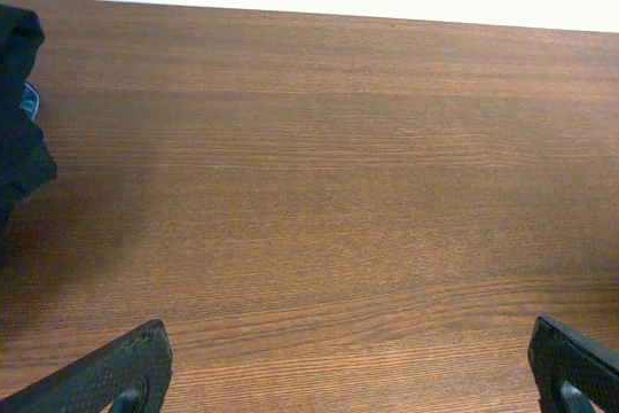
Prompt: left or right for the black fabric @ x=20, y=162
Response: Left

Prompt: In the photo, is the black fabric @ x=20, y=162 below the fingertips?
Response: No

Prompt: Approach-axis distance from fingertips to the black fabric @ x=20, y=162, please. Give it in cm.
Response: Approx. 17.1 centimetres

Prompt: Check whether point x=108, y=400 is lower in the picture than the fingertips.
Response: Yes

